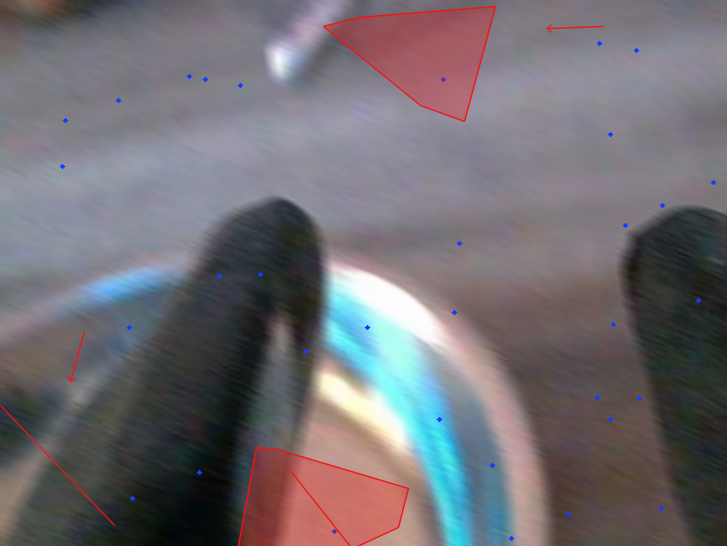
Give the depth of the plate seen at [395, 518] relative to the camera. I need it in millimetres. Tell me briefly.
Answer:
Close to 141 millimeters.
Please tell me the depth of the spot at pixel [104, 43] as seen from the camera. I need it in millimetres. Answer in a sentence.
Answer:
The camera is 361 millimeters from the spot at pixel [104, 43].
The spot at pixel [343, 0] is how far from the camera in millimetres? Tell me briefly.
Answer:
Approximately 326 millimeters.
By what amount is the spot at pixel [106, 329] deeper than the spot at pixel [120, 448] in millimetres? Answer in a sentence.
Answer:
It's 122 millimeters farther away.
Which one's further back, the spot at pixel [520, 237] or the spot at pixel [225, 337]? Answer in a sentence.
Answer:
I think the spot at pixel [520, 237].
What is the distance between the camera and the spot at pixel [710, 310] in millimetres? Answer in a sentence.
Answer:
It's about 75 millimeters away.
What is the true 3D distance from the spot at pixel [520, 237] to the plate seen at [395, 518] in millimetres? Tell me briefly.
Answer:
78 millimeters
